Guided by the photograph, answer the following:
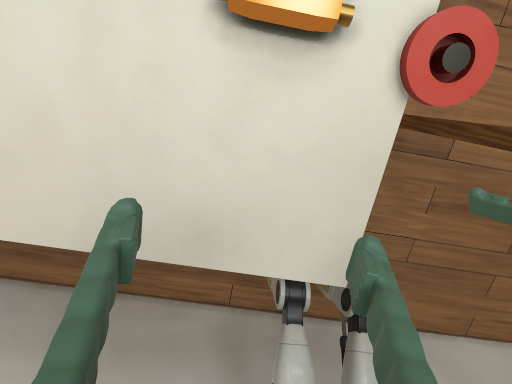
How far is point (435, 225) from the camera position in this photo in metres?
1.346

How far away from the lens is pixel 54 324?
1188 millimetres

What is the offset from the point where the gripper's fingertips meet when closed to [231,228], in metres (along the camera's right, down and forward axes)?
(-0.035, 0.030, 0.290)

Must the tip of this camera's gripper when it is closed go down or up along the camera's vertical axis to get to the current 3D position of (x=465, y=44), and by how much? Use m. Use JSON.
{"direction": "up", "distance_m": 0.216}

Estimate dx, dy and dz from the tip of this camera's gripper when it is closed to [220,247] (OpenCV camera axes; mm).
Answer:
(-54, 63, 301)

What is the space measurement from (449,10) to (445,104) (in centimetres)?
11.4

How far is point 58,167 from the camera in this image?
425 mm

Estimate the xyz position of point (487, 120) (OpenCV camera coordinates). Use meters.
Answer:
(0.965, -0.298, 1.196)

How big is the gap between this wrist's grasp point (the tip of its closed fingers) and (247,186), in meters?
0.271

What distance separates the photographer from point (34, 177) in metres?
0.429

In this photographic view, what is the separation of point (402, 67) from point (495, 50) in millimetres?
116

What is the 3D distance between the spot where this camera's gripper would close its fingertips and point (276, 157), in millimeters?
270

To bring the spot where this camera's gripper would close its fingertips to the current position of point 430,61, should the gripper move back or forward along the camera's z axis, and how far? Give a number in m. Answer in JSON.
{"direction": "forward", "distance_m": 0.218}

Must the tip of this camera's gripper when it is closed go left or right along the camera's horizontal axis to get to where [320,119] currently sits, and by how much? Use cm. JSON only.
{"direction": "right", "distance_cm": 9.7}

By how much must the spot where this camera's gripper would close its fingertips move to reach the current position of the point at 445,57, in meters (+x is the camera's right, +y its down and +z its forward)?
(0.247, -0.201, 0.193)

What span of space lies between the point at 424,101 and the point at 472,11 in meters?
0.115

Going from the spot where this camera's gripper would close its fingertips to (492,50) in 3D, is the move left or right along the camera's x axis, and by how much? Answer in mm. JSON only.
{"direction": "right", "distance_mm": 312}

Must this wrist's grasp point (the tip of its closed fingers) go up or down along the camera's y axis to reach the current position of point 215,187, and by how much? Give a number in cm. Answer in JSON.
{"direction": "up", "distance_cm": 3.6}

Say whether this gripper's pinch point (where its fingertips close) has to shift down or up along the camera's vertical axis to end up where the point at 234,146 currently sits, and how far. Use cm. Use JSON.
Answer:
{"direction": "up", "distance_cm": 9.6}

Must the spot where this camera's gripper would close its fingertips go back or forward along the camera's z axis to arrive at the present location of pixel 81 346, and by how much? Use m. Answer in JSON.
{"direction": "back", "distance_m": 0.097}
